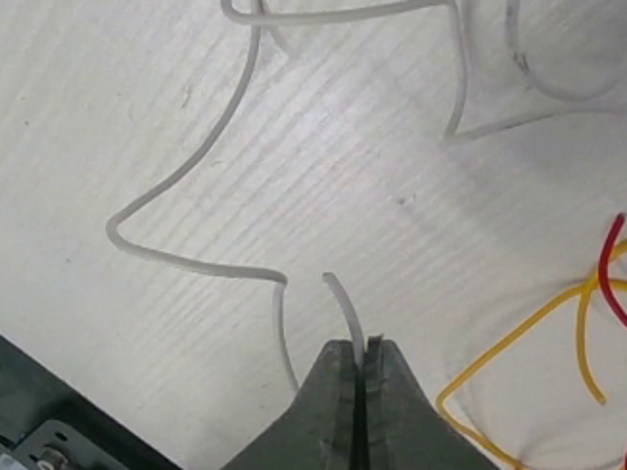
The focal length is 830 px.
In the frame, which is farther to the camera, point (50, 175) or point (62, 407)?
point (62, 407)

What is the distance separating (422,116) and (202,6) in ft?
0.176

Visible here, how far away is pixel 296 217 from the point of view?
0.703 feet

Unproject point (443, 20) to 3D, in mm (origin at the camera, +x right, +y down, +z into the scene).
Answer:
(26, -42, 161)

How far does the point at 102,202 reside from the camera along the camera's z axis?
0.244 m

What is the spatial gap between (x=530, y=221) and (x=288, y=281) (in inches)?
2.98

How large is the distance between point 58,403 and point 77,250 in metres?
0.110

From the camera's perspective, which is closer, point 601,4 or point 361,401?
point 361,401

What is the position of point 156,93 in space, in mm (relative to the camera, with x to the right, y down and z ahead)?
(-38, -35, 206)

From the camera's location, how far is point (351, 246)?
21.3cm

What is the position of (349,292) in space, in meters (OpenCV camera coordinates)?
(0.010, 0.016, 0.225)

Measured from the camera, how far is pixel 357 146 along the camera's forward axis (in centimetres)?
19.1

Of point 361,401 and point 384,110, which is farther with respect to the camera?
point 384,110

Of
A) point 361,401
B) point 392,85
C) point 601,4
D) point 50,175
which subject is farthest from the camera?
point 50,175

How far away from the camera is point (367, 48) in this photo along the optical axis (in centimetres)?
17.3

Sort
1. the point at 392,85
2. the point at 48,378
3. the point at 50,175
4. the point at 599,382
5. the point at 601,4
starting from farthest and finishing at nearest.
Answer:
the point at 48,378 > the point at 50,175 > the point at 599,382 > the point at 392,85 > the point at 601,4

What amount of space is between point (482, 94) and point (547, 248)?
1.64 inches

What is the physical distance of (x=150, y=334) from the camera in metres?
0.280

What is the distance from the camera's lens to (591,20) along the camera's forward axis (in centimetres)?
14.8

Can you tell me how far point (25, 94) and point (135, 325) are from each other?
88mm

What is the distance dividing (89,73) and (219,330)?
91 millimetres

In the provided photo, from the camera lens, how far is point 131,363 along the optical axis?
11.77 inches

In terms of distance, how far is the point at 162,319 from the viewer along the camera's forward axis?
0.891ft
